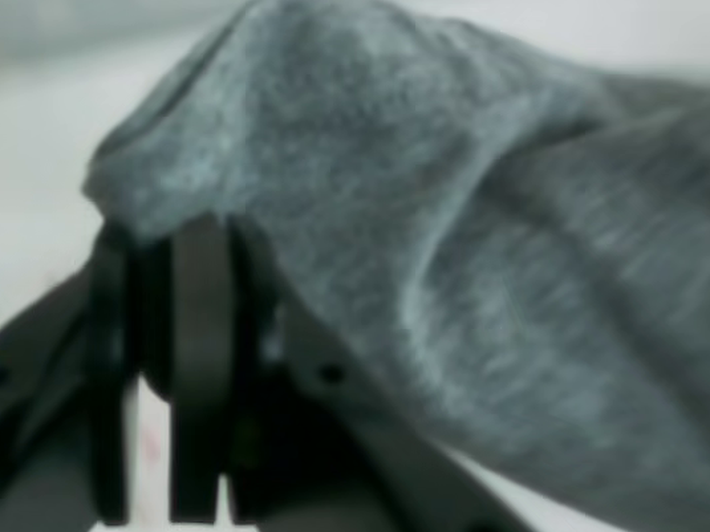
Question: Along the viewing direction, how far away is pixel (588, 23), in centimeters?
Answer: Somewhere near 47.8 cm.

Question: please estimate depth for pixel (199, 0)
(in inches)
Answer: Roughly 21.7 in.

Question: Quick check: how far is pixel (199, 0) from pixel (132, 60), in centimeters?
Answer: Around 6.9 cm, point to point.

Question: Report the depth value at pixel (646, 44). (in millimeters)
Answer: Its depth is about 462 mm.

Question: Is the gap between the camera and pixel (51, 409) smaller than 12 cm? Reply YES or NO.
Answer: YES

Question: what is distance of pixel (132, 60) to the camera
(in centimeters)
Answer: About 55.5 cm.

